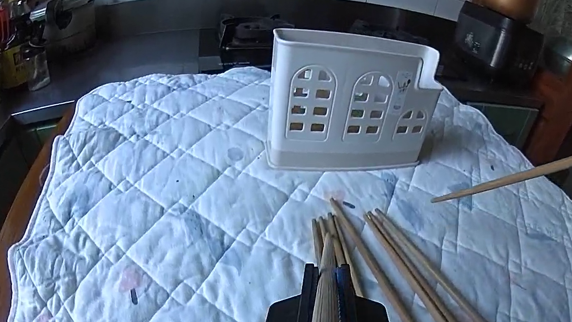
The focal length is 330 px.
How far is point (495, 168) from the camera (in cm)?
44.3
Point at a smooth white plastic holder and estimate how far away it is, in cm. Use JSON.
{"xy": [352, 109], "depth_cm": 33.0}
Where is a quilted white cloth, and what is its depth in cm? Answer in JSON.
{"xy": [167, 188], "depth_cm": 30.8}
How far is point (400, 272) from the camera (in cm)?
27.2
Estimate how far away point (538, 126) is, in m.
1.03
